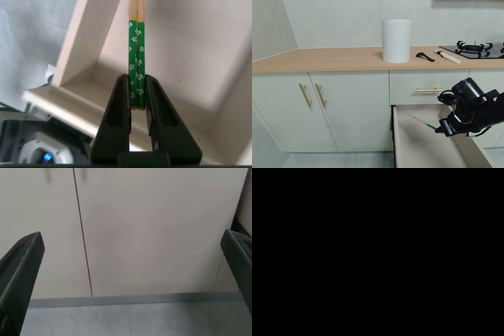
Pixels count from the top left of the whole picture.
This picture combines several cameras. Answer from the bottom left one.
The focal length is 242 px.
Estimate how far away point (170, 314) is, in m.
0.890
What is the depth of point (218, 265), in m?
0.753
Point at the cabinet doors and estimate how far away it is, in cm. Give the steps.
Location: (138, 201)
Edges: (80, 204), (236, 204)
Size in the image = 236 − 80 = 156 px
Actual size ≈ 40.4 cm
Depth = focal length × actual size ÷ size in the image = 242 × 40.4 ÷ 156 = 62.7 cm
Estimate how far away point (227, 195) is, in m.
0.610
